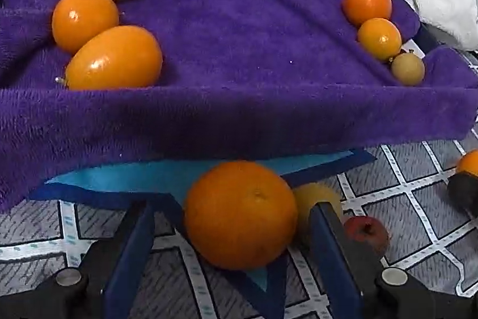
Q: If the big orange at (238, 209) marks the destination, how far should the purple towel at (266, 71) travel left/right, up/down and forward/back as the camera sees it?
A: Left 1.8 centimetres; down 5.6 centimetres; back 8.7 centimetres.
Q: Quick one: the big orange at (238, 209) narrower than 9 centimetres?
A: Yep.
